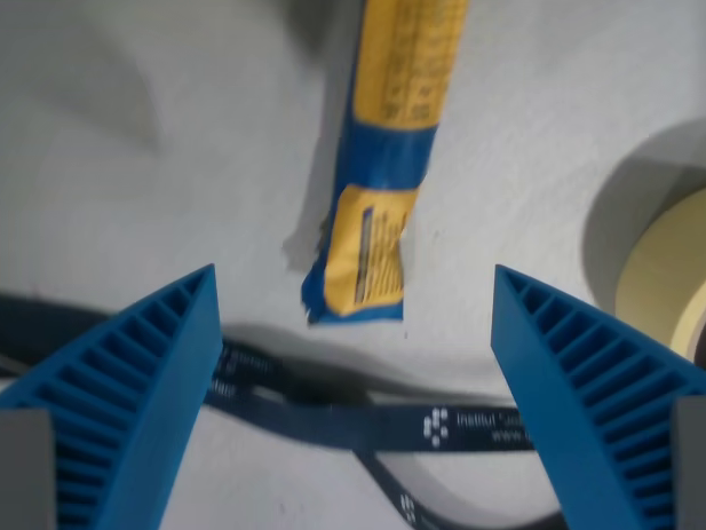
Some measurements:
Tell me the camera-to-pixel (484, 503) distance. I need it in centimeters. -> 32.6 cm
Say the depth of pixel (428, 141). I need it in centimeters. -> 23.1 cm
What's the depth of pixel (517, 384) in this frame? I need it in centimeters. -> 14.3 cm
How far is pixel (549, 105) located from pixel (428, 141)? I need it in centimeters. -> 5.7 cm
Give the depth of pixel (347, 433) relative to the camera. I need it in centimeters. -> 28.6 cm
